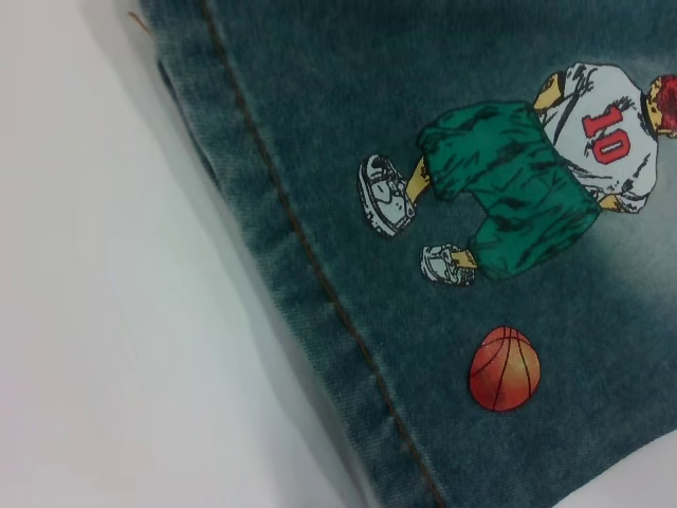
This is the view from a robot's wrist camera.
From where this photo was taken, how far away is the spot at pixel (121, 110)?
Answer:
about 6.6 in
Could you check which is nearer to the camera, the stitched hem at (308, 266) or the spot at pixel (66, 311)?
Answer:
the spot at pixel (66, 311)
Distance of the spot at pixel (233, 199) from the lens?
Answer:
about 7.0 in
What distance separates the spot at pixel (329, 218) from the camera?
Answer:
about 7.4 in
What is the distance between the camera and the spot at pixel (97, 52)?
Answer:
about 6.6 in
